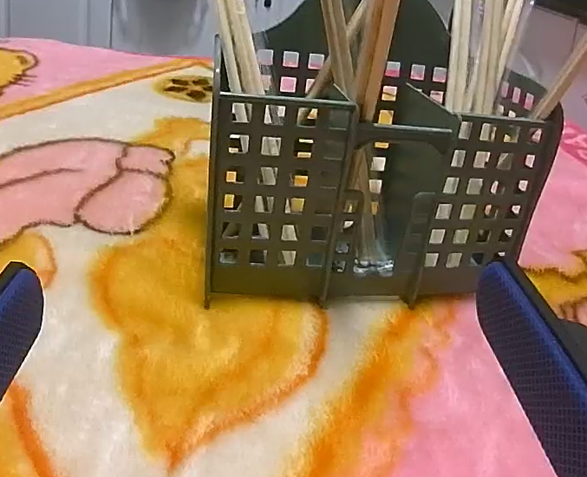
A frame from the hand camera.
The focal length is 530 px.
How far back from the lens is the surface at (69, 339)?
22.8 centimetres.
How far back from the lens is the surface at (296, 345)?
25.0 centimetres.
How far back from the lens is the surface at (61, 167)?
36.3 centimetres.
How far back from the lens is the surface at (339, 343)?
25.6 centimetres.
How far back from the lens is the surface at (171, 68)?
61.5 centimetres.
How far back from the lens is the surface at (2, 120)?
41.7 centimetres.
